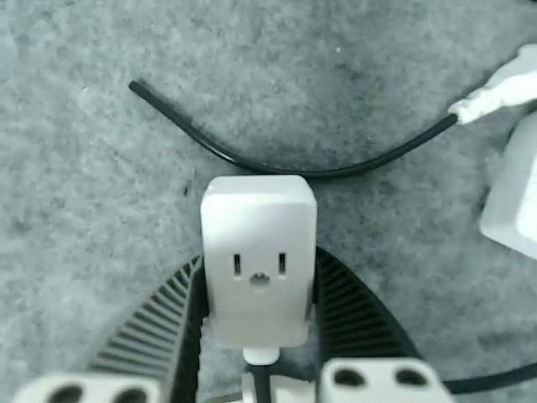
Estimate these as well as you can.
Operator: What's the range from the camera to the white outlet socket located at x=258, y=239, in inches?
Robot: It's roughly 4.1 inches from the lens.
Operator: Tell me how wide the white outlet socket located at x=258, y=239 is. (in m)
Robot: About 0.031 meters, judging by the image.
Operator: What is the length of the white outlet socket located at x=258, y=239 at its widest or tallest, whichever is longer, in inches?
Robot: Approximately 2.0 inches.
